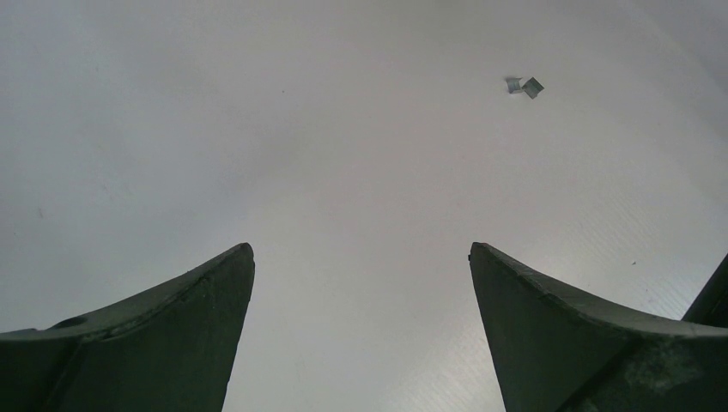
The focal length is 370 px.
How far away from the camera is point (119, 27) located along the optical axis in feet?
1.022

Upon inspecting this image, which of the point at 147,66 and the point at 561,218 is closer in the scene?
the point at 147,66

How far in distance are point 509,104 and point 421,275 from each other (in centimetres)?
19.0

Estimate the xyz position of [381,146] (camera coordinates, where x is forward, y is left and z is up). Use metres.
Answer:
(0.332, -0.013, 0.056)

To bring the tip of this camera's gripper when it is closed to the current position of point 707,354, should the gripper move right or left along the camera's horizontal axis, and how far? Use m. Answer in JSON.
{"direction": "right", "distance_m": 0.046}

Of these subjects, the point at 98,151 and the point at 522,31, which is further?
the point at 522,31

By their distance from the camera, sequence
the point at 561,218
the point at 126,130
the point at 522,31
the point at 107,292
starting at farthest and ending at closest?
the point at 522,31 → the point at 561,218 → the point at 126,130 → the point at 107,292

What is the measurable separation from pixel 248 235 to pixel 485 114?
24.4 cm

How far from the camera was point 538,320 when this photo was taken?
0.092m

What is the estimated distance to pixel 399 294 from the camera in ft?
1.021

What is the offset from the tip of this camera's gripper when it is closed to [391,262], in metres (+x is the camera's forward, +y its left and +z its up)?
(0.166, -0.022, -0.028)

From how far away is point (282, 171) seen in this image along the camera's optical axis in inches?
12.33

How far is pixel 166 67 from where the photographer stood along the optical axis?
1.025 feet

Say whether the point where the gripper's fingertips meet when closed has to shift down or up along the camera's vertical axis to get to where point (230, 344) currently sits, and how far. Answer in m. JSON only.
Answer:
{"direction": "down", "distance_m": 0.028}

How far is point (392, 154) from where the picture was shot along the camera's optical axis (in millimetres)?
332

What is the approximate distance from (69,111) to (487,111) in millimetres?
360

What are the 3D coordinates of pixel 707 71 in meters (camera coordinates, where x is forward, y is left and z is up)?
(0.411, -0.382, 0.154)

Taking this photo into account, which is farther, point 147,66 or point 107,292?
point 147,66

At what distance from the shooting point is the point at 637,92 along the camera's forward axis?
0.390 m

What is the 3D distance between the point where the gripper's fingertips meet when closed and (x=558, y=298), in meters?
0.078

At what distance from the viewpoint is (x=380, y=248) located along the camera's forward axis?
31.6cm

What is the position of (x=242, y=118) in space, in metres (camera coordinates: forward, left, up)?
(0.315, 0.106, 0.077)

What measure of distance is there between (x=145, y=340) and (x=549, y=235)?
1.128 ft

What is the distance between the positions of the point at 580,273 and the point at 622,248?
5.4 centimetres

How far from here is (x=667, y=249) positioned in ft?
1.192

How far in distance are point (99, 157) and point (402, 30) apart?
287mm

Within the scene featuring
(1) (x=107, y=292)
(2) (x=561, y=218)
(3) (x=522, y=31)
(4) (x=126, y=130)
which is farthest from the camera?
(3) (x=522, y=31)
